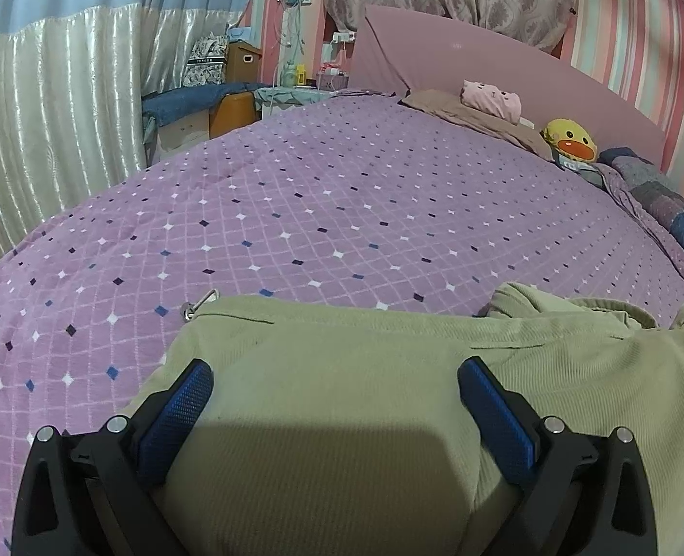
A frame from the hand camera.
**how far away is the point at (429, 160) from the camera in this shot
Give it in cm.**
56.1 cm.

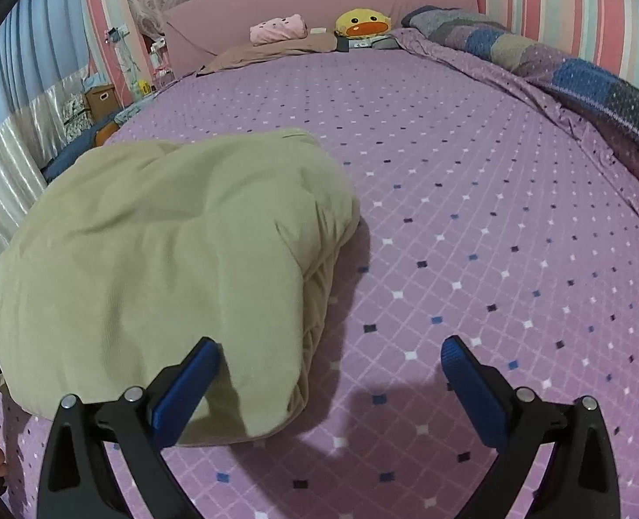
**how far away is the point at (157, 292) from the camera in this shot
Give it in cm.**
13.0 cm.

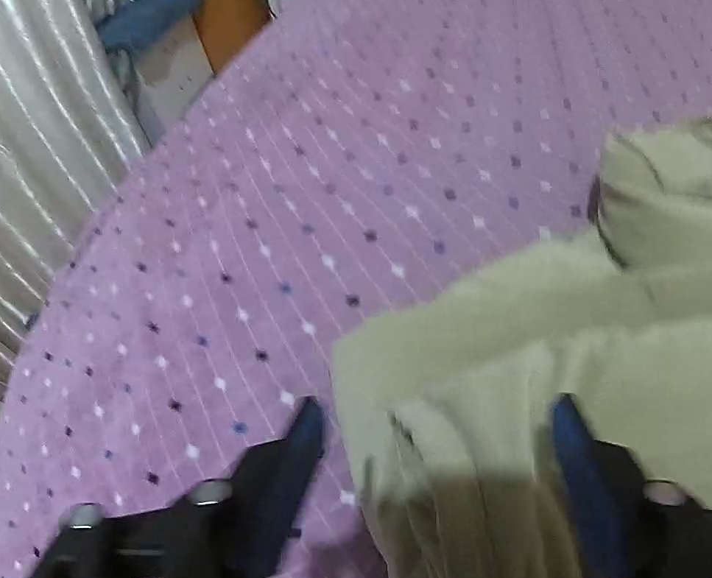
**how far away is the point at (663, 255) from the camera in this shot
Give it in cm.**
22.2 cm.

